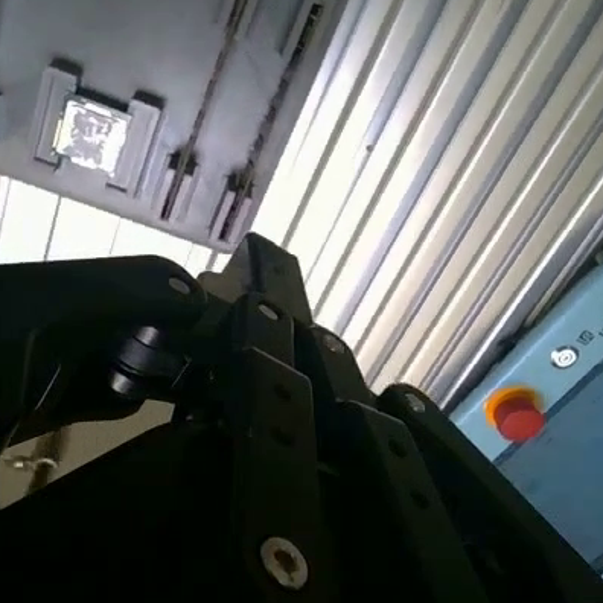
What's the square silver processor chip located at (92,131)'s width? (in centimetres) Approximately 4 cm.
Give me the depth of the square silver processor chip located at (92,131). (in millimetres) Approximately 332 mm.
